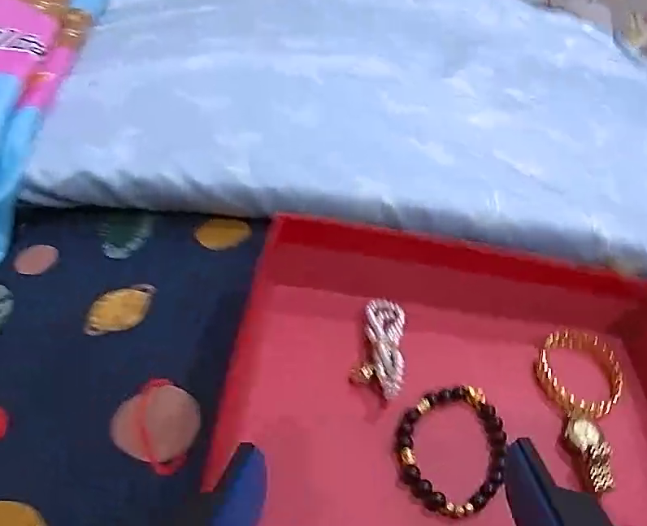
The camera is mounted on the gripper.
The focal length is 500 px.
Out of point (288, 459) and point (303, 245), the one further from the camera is point (303, 245).
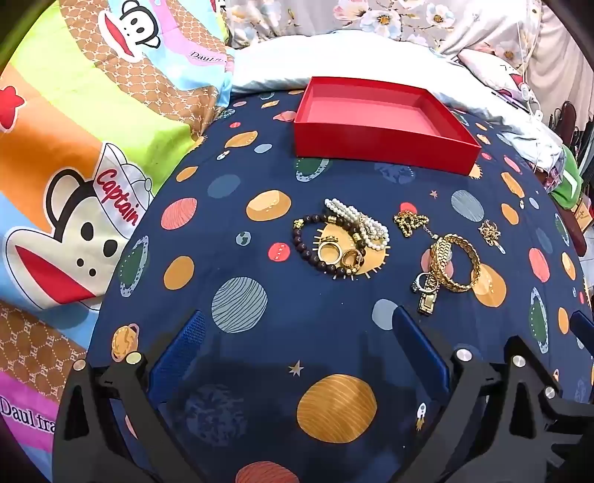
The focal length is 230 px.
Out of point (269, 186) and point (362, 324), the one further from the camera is point (269, 186).
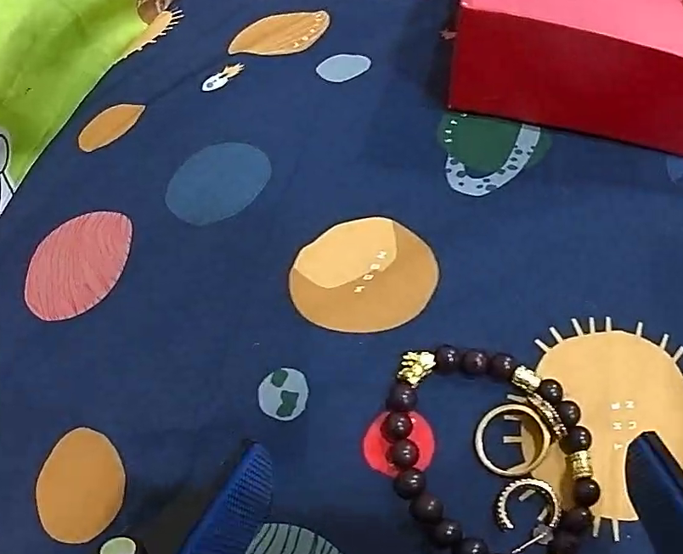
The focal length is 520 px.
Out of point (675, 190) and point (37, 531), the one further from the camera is point (675, 190).
